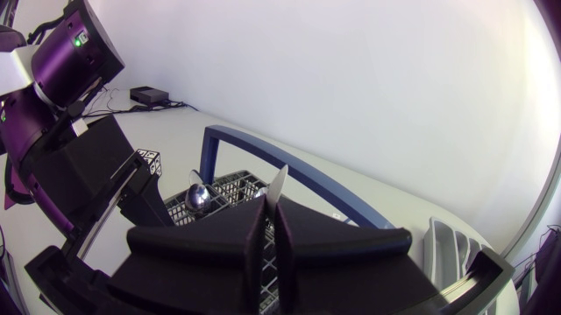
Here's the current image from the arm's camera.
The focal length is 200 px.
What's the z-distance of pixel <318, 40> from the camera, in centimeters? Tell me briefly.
Pixel <318, 40> has a depth from the camera of 56.8 centimetres.
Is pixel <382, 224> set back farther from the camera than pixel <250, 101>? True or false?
False
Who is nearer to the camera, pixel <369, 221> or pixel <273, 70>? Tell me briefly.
Out of pixel <369, 221> and pixel <273, 70>, closest to the camera is pixel <369, 221>.
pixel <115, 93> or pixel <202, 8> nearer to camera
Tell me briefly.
Looking at pixel <115, 93> and pixel <202, 8>, what sits nearer the lens is pixel <202, 8>.
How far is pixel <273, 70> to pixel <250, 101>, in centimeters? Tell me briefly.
distance from pixel <273, 70> to pixel <250, 101> is roughly 14.9 centimetres
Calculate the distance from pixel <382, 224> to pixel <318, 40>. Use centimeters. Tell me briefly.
A string stretched from pixel <382, 224> to pixel <318, 40> would measure 61.1 centimetres.
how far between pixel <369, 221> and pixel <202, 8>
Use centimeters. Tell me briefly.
The straight-line distance between pixel <369, 221> and pixel <202, 8> is 97.2 centimetres.
